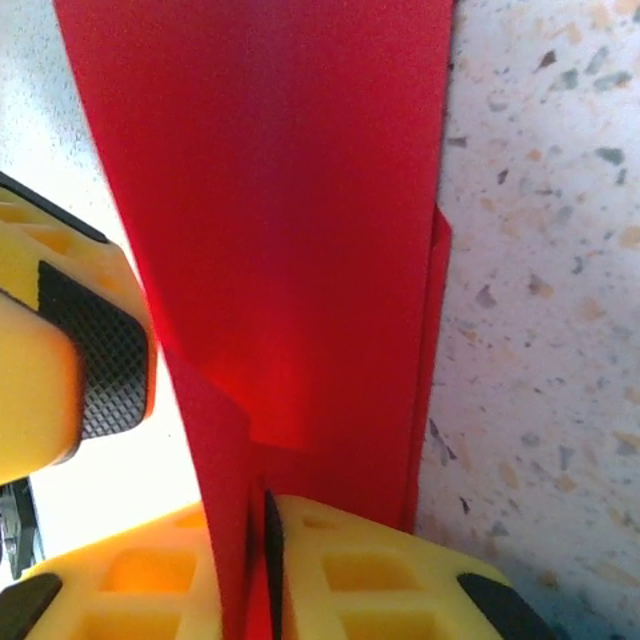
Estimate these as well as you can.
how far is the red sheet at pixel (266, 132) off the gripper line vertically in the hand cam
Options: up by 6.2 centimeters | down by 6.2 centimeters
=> up by 6.2 centimeters
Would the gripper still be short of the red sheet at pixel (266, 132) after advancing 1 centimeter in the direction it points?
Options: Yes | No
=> Yes
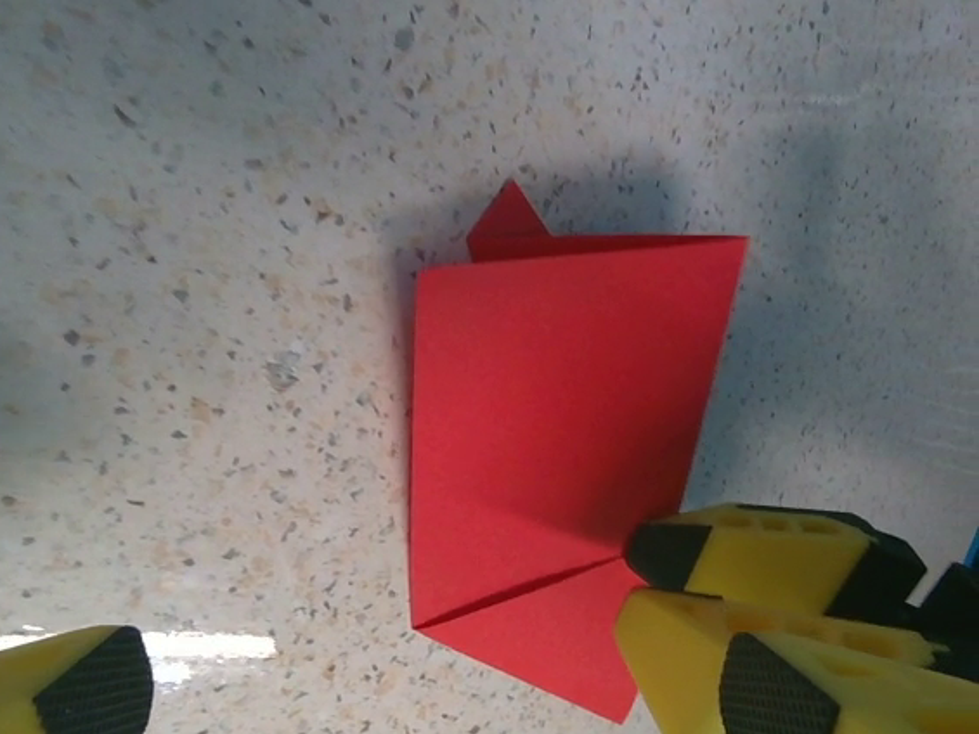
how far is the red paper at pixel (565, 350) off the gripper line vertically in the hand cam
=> Up by 1.1 centimeters
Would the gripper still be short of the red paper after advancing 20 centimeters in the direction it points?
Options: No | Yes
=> No
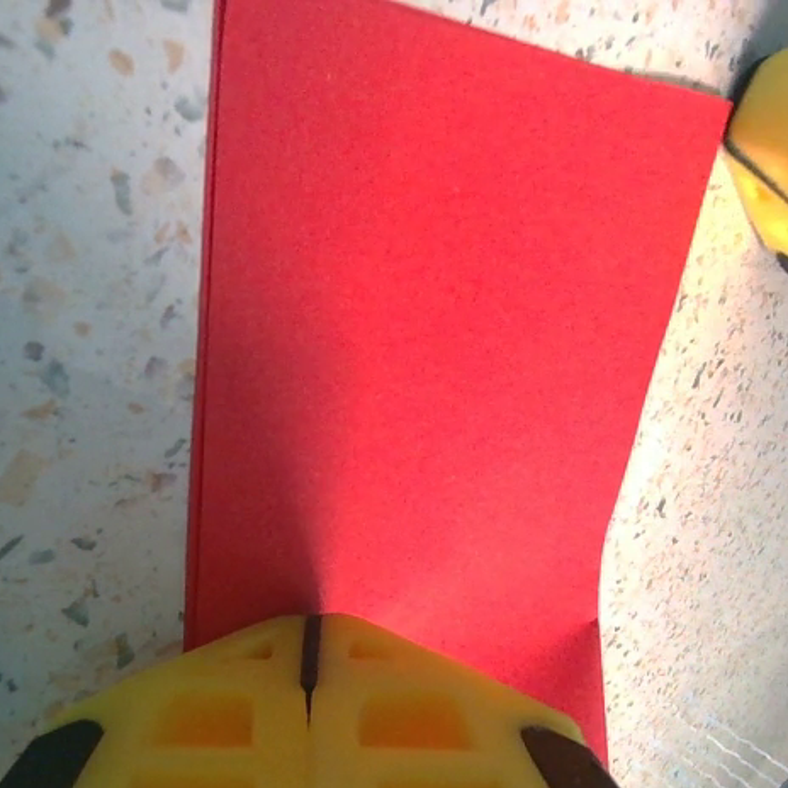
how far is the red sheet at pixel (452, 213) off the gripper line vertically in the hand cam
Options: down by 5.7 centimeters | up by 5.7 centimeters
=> up by 5.7 centimeters
